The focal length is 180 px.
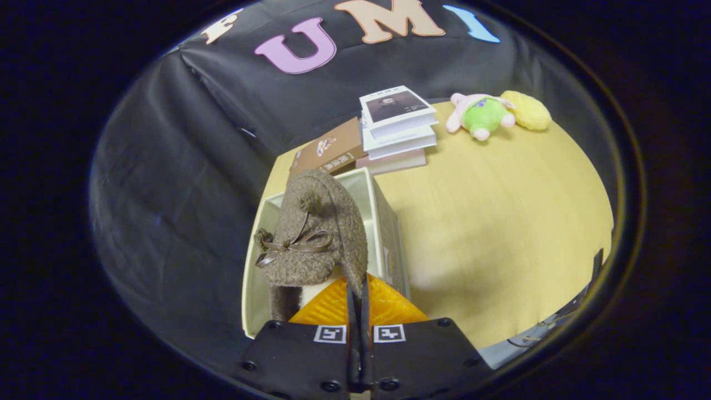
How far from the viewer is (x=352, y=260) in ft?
0.428

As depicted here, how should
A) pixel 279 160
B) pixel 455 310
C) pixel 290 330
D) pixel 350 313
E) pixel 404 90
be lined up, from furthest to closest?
pixel 279 160 > pixel 404 90 > pixel 455 310 > pixel 350 313 > pixel 290 330

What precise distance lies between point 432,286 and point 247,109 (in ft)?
3.282

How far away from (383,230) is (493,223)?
23.7 centimetres

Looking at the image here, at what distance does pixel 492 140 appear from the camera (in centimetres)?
35.8

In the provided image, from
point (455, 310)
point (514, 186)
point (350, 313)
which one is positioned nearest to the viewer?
point (350, 313)

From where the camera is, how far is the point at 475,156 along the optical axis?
0.359 metres

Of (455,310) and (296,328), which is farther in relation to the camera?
(455,310)

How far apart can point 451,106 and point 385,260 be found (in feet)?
2.067

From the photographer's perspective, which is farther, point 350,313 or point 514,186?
point 514,186

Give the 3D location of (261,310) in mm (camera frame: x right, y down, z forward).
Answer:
(-147, 179, 203)

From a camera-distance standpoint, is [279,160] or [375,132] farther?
[279,160]

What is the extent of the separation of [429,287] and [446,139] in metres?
0.415

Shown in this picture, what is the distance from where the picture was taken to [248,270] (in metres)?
0.215

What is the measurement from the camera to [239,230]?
0.650 m

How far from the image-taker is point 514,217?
0.839ft

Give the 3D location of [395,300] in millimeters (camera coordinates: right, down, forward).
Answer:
(23, 69, 101)

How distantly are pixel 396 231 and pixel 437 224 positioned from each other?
0.291 ft

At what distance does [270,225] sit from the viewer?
0.925 feet

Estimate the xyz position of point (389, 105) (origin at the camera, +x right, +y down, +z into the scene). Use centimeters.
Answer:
(8.1, -31.8, 42.0)

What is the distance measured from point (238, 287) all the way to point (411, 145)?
0.835 m

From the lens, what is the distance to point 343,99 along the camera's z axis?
0.651 metres

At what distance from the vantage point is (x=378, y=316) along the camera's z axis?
85 mm
